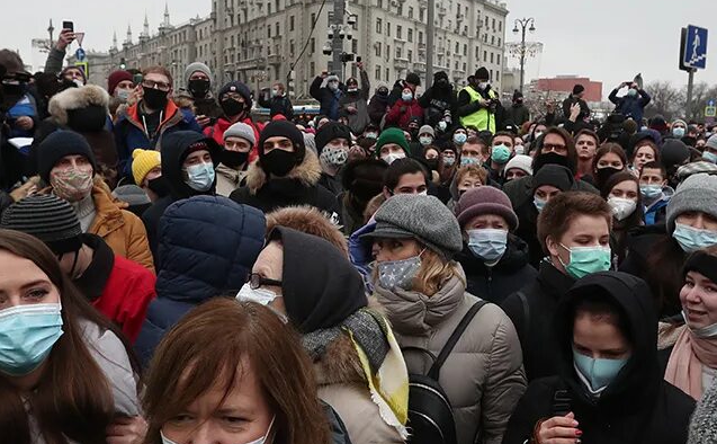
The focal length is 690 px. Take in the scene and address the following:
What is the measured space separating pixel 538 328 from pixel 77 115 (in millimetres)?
5612

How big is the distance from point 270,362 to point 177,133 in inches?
170

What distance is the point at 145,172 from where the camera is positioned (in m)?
6.71

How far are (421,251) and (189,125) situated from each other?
17.1 ft

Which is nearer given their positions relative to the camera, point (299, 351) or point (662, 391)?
point (299, 351)

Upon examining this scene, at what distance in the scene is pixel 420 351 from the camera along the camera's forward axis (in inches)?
127

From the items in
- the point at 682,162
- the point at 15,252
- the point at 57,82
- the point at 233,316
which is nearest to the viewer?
the point at 233,316

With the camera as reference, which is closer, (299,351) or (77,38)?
(299,351)

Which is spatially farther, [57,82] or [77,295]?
[57,82]

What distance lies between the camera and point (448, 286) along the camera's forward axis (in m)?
3.30

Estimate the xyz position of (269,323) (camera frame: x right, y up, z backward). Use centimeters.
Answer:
(-25, -30, -201)

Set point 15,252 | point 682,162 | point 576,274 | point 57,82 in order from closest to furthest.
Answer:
point 15,252 < point 576,274 < point 682,162 < point 57,82

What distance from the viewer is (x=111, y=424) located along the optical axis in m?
2.33

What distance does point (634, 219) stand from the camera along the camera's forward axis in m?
5.77

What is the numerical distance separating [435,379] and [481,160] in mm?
6739

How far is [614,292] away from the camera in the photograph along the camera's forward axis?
248 centimetres

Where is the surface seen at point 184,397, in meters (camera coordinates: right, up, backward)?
(-0.46, -0.47, -1.87)

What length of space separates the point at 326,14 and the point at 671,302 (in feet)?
252

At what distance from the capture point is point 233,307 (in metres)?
2.02

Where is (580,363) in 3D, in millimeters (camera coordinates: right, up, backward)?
(853, -543, -2613)

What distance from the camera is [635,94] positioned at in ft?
42.8

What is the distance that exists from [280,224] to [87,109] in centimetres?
496

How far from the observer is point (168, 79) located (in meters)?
8.56
